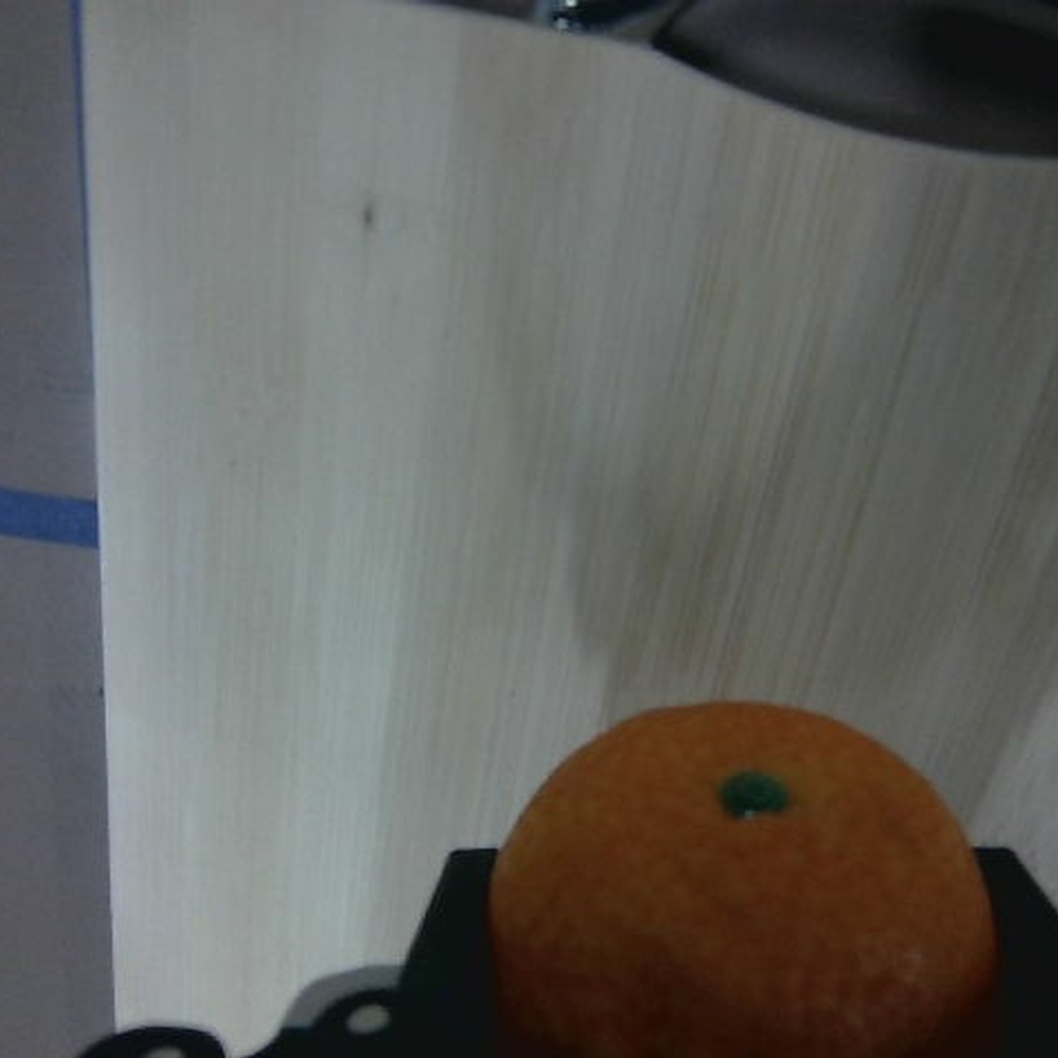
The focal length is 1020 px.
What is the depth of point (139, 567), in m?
0.19
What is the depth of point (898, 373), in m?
0.17
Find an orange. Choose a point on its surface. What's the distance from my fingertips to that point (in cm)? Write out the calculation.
Where the fingertips would meet: pixel (724, 899), depth ~ 16.0 cm
Orange: pixel (730, 880), depth ~ 11.2 cm
Forward = object depth - fingertip depth = 11.2 - 16.0 = -4.8 cm
Right of the fingertips ~ -0.3 cm
Down from the fingertips ~ -1.9 cm
Total distance = sqrt(forward**2 + right**2 + down**2) = sqrt((-4.8)**2 + (-0.3)**2 + (-1.9)**2) = 5.2 cm
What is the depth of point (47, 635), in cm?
20.5
